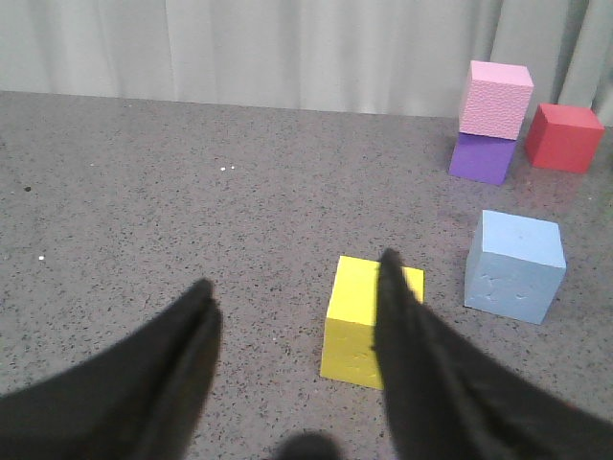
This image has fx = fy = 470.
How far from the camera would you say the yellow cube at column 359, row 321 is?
29.1 cm.
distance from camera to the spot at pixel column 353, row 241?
It's roughly 45.1 cm from the lens.
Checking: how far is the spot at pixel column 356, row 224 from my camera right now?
Maybe 47.3 cm.
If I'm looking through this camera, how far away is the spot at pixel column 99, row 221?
Roughly 46.0 cm.
